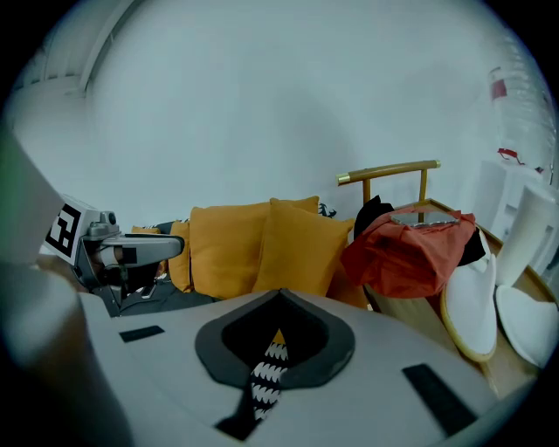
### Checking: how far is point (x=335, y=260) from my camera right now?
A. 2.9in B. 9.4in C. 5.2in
B

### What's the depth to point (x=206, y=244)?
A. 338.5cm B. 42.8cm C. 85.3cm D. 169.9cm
B

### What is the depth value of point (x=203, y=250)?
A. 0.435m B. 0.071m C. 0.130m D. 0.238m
A

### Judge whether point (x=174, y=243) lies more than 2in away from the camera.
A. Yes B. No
A

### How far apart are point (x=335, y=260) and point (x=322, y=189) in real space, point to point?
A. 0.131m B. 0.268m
B

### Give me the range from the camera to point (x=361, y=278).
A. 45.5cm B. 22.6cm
B

